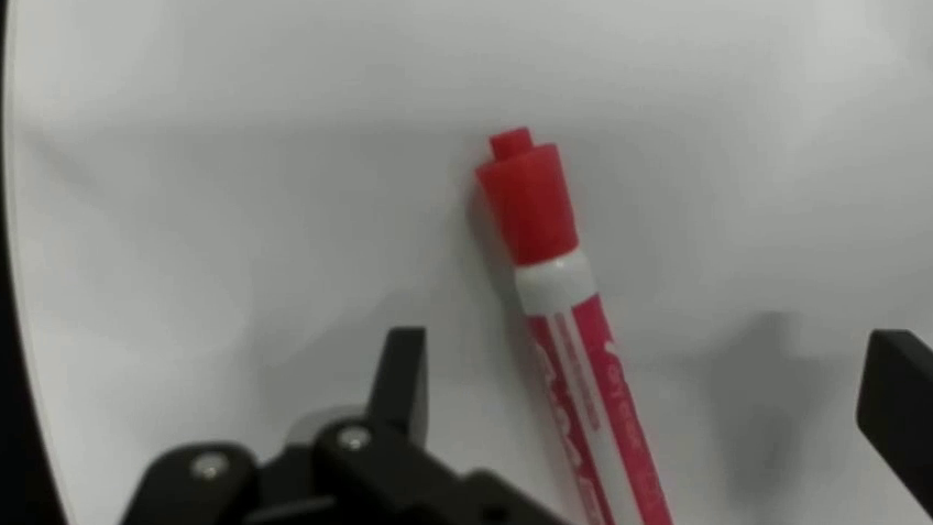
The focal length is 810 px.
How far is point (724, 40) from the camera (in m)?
0.180
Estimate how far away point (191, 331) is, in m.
0.192
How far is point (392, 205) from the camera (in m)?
0.187
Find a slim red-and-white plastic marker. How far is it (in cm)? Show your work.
Position in the image: (524, 182)
Edge pixels: (535, 349), (608, 326)
Size in the image = √((608 − 535)² + (349 − 326)²) = 77 px
Physical size ≈ 1.7 cm
Depth = focal length × physical size / size in the image = 810 × 1.7 / 77 = 17.9 cm
